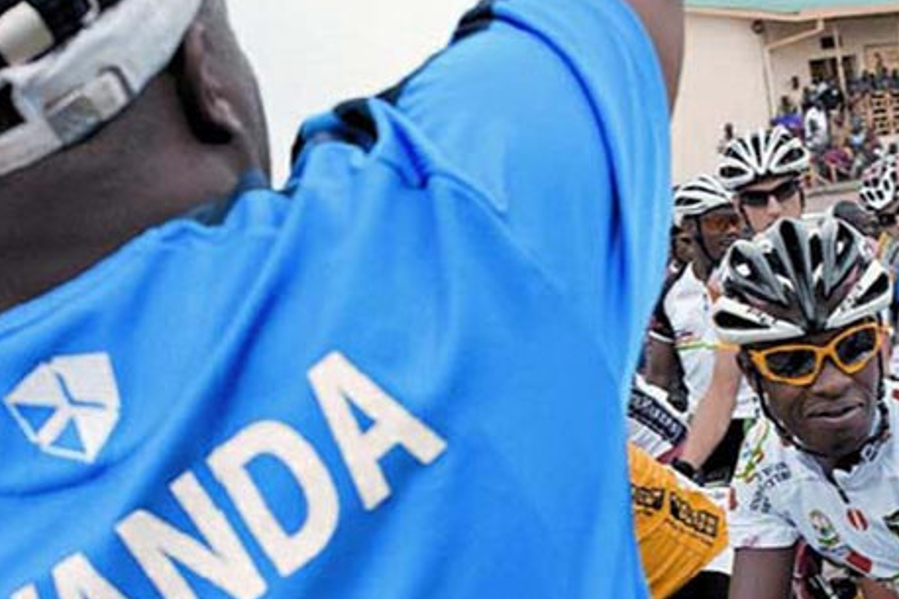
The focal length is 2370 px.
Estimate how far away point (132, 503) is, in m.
1.766
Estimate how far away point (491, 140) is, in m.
1.802
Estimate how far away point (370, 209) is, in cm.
179.3
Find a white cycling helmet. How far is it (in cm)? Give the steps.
Location: (799, 283)
Edge pixels: (711, 307), (880, 264)
Apparent size = √((880 − 711)² + (307 − 264)²) = 174 px
Actual size ≈ 23.0 cm
Depth = focal length × actual size ÷ apparent size = 2370 × 23.0 ÷ 174 = 313.3 cm
